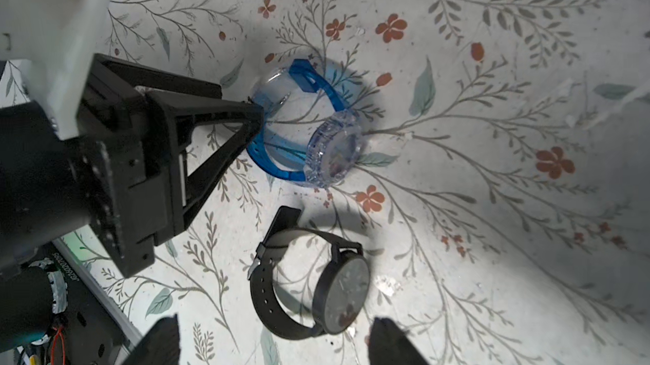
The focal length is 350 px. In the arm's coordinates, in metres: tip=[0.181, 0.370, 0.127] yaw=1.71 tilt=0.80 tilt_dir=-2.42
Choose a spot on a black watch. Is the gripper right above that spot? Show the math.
Black watch: at (340, 292)
Where the gripper would land: (381, 272)
Error right in the picture ≈ -0.013 m
Error up in the picture ≈ -0.006 m
Picture right, in the arm's axes = (cos(yaw), sin(yaw)) = (cos(1.71), sin(1.71)) = (-0.139, 0.990)
Picture up, in the arm's axes = (-sin(yaw), cos(yaw)) = (-0.990, -0.139)
Move = error right × picture right + error up × picture up = -0.013 × (-0.139, 0.990) + (-0.006) × (-0.990, -0.139) = (0.008, -0.012) m
Target = tip + move = (0.181, 0.370) + (0.008, -0.012) = (0.189, 0.358) m
Length of the move = √(0.008² + (-0.012)²) = 0.014 m
Lined up (within 0.02 m)? 0.014 < 0.02, so yes
